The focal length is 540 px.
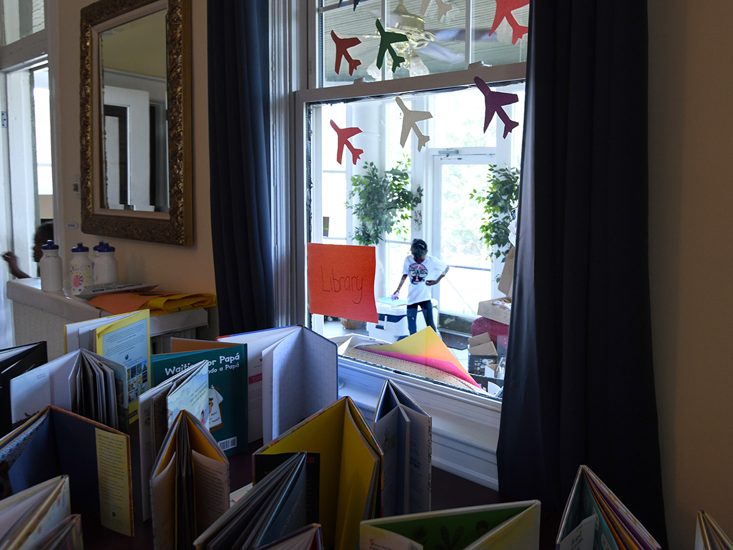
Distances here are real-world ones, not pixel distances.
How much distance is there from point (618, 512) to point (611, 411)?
0.28 meters

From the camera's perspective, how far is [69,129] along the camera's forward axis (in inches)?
103

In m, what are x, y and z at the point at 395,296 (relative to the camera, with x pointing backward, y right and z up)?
(-1.57, 0.08, -0.06)

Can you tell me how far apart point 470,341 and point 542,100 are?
651 millimetres

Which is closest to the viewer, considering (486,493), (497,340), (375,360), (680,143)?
(680,143)

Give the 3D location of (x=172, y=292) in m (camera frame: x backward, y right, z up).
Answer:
(-2.15, -0.77, -0.07)

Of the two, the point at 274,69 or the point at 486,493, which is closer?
the point at 486,493

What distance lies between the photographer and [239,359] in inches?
53.0

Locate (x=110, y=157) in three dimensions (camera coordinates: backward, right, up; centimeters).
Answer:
(-237, -112, 52)

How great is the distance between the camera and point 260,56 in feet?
5.30

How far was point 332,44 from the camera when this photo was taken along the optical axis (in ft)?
5.35

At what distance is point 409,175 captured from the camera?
4.84ft

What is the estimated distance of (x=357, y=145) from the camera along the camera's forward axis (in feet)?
5.21

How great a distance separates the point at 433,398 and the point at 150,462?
0.71m

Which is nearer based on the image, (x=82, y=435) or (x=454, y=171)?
(x=82, y=435)

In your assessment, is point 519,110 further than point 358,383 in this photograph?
No

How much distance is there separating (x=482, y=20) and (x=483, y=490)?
1075 millimetres

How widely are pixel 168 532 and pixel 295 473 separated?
26cm

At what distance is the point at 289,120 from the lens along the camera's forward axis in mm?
1696

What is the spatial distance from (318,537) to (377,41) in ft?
4.17

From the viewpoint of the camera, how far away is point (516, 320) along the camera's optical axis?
1.10 metres

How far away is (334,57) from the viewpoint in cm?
162

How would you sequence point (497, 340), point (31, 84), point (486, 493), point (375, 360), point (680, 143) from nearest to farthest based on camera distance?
point (680, 143), point (486, 493), point (497, 340), point (375, 360), point (31, 84)
